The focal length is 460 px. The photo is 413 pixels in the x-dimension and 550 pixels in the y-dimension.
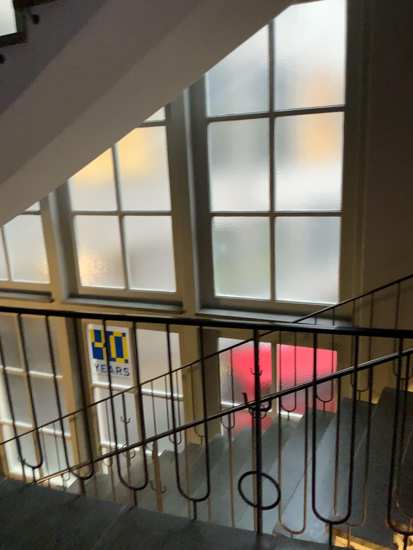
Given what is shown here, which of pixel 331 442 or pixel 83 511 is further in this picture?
pixel 331 442

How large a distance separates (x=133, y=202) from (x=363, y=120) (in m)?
2.37

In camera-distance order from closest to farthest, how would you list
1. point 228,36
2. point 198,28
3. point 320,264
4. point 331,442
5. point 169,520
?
point 169,520
point 198,28
point 228,36
point 331,442
point 320,264

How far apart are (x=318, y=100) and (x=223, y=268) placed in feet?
5.80

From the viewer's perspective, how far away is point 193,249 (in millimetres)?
4527

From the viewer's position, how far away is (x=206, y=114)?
14.0 ft

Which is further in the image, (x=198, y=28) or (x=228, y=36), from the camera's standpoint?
(x=228, y=36)

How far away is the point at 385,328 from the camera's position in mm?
3820

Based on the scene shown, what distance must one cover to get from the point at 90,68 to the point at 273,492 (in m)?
2.69

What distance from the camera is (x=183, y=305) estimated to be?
4668mm

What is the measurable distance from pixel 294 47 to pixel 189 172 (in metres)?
1.40

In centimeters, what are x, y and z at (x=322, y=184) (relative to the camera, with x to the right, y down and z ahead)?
(103, -74, 403)

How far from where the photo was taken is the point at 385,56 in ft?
11.1

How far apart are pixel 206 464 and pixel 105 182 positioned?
3525mm

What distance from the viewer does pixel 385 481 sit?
259 centimetres

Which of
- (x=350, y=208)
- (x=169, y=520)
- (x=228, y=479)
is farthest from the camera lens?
(x=350, y=208)

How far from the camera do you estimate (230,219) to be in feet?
14.5

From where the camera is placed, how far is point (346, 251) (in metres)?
4.05

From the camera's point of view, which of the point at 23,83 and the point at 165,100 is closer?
the point at 23,83

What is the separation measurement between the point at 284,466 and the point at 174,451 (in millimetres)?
1281

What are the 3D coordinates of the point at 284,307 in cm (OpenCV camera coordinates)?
(77, 37, 446)

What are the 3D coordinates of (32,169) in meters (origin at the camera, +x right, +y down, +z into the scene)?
(-1.27, -0.73, 3.35)

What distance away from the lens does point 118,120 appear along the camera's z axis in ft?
10.9
